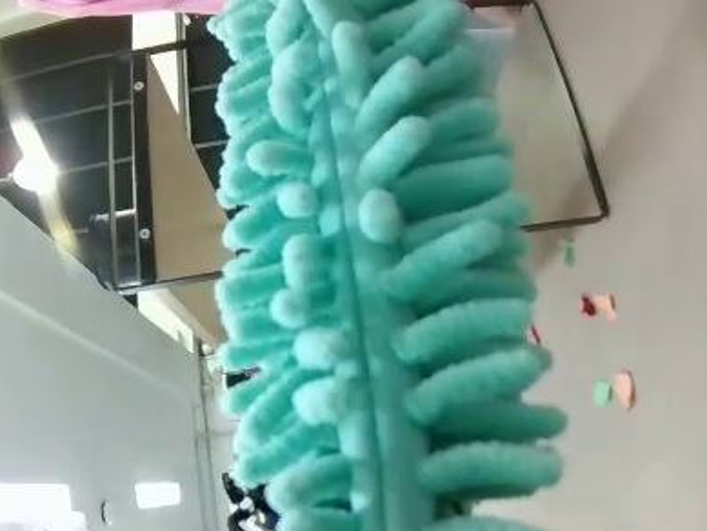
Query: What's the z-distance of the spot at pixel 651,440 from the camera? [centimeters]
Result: 42.1
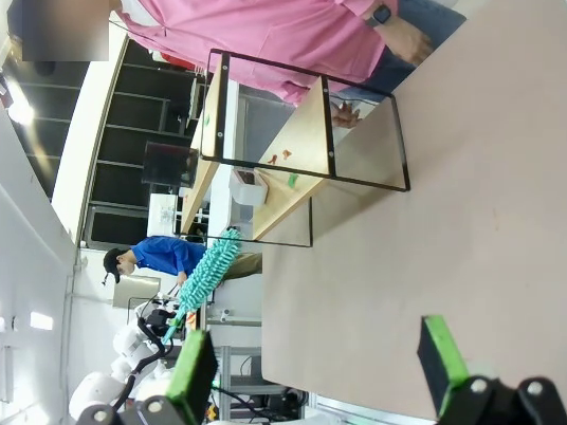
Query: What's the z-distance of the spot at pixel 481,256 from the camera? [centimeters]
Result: 47.2
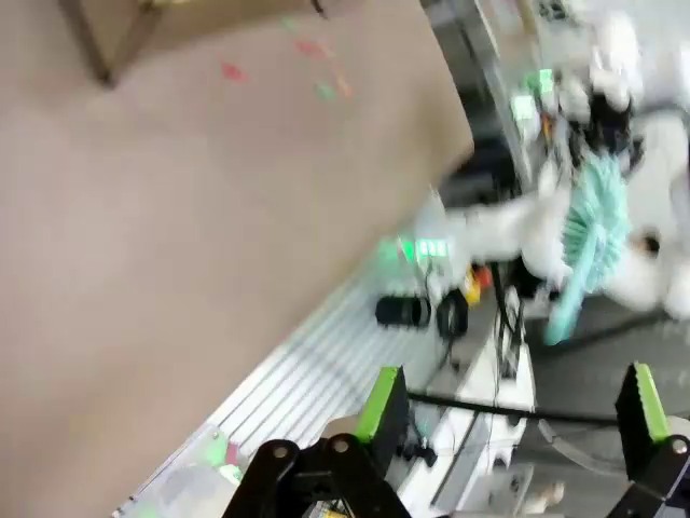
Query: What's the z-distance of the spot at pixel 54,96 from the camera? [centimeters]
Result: 28.9
